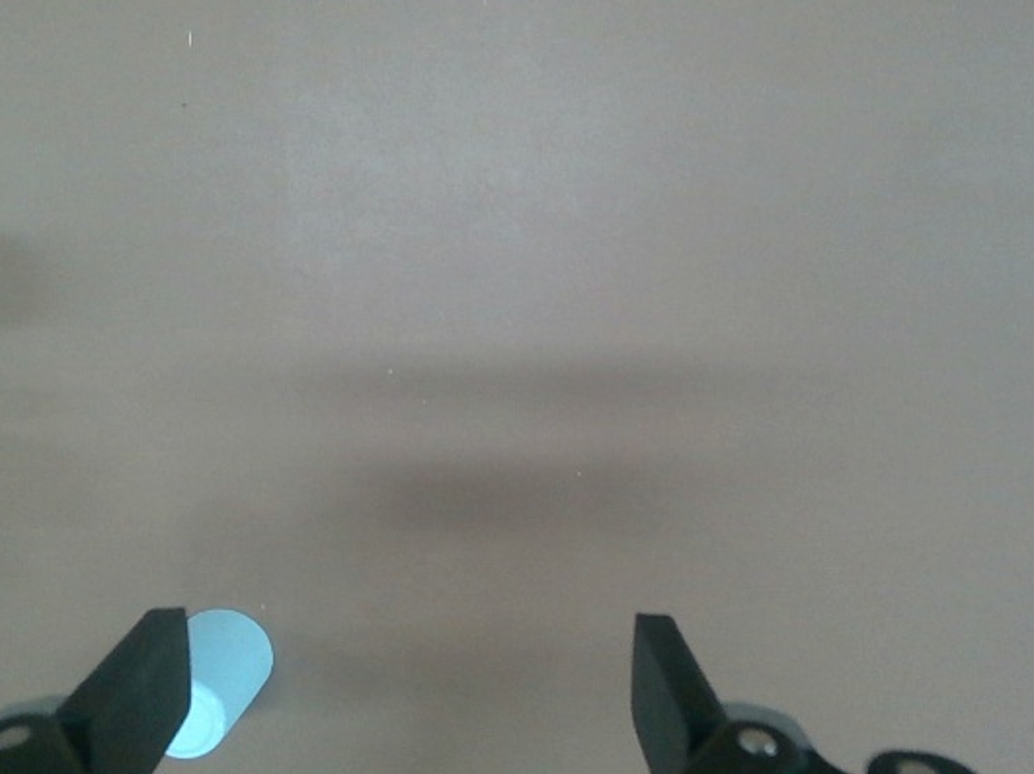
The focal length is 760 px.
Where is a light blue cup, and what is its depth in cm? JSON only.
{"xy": [233, 654], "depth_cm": 52.9}
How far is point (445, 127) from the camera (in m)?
0.512
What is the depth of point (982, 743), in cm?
57.9
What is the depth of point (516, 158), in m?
0.515
